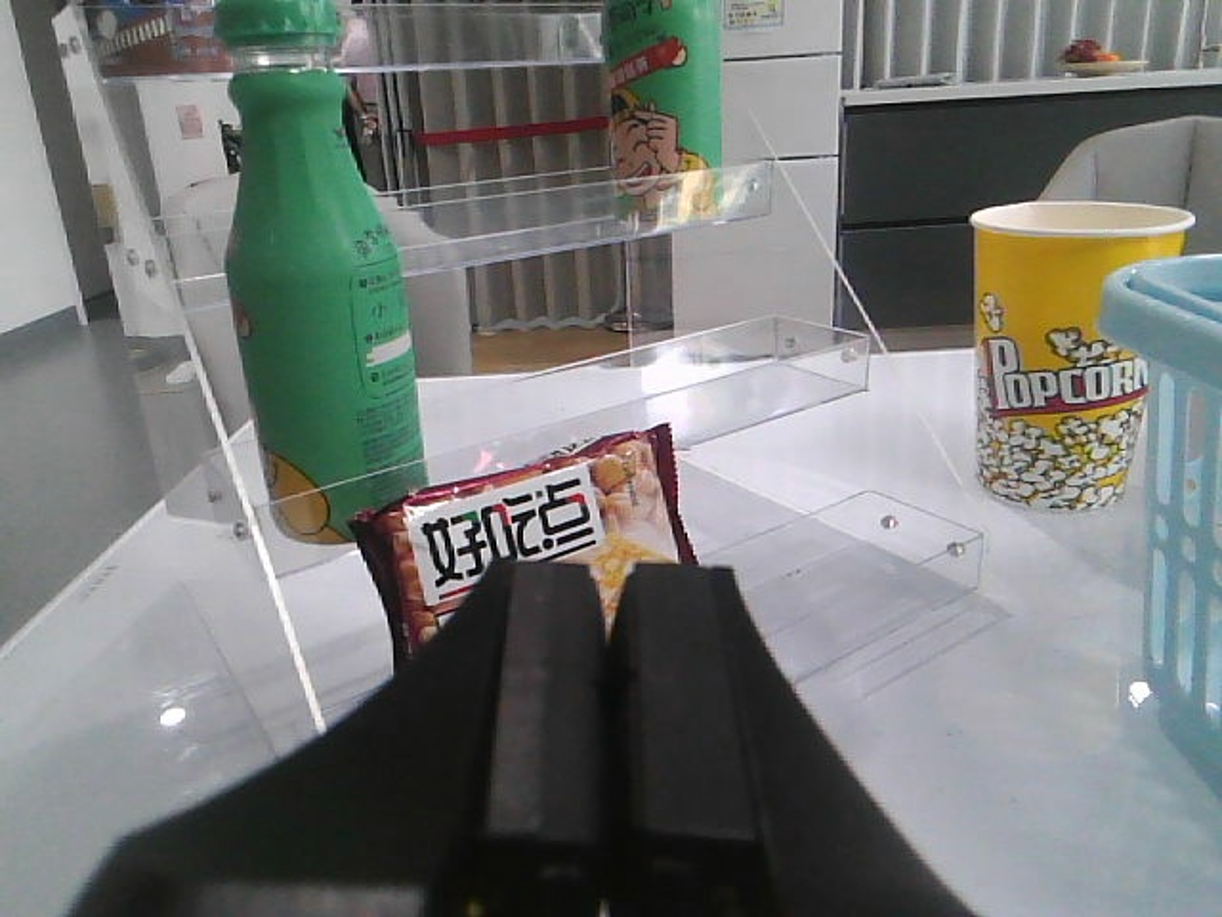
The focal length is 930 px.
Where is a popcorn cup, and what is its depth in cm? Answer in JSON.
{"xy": [1058, 390], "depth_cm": 55.5}
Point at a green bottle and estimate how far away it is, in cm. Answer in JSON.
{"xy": [312, 258], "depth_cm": 34.2}
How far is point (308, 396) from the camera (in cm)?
35.8
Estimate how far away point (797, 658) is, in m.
0.46
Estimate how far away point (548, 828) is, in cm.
7.2
